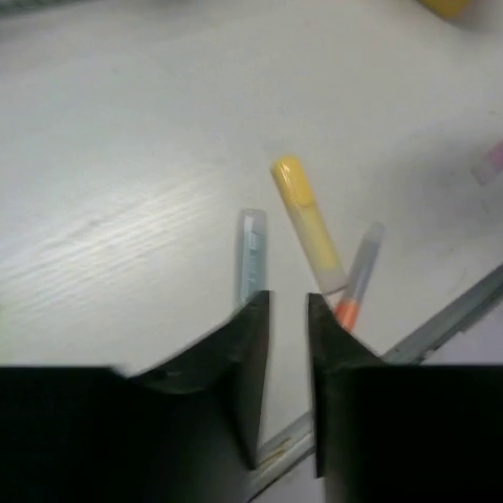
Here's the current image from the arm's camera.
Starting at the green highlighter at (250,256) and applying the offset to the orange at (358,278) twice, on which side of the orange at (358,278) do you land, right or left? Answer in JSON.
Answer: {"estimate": "right"}
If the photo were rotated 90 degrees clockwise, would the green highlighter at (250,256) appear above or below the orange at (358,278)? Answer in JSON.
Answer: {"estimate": "above"}
